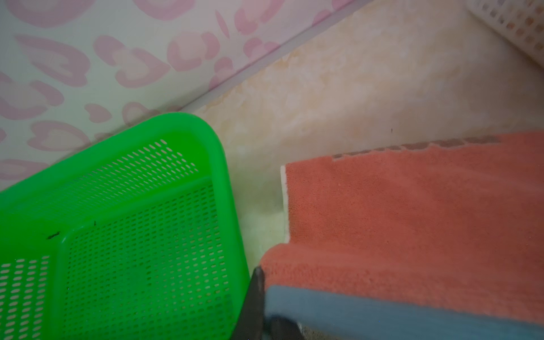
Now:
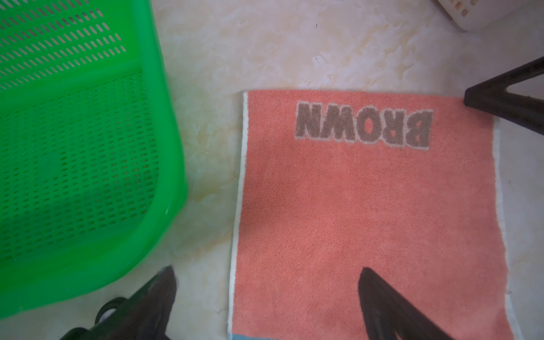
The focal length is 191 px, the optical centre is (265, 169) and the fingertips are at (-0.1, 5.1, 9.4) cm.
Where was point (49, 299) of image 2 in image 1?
out of view
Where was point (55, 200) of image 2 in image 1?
[142, 315]
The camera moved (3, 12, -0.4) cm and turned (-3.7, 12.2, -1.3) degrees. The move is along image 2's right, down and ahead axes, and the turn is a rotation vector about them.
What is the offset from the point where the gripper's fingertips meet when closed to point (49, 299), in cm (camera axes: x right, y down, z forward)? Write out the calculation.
Match in image 1: out of view, so can't triangulate
Estimated depth: about 10.8 cm
Right of the camera: about -12.3 cm
Down from the camera: about 6.9 cm
Offset = (right, down, depth) - fingertips = (-12.3, 6.9, 10.8) - (-0.1, 5.1, 9.4) = (-12.2, 1.8, 1.4) cm
Between the fingers? no
